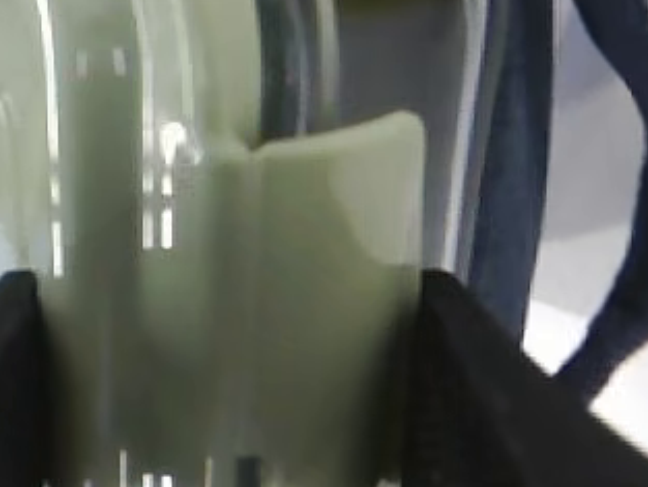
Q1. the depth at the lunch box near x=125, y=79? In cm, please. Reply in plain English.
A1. The lunch box near x=125, y=79 appears at a camera distance of 8.5cm.

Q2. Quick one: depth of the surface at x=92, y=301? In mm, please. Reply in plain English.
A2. The distance between the lens and the surface at x=92, y=301 is 95mm.

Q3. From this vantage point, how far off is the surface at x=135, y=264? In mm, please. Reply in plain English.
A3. The distance from the camera to the surface at x=135, y=264 is 91mm.

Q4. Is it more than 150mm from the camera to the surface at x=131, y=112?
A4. no

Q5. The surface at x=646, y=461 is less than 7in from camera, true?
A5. yes

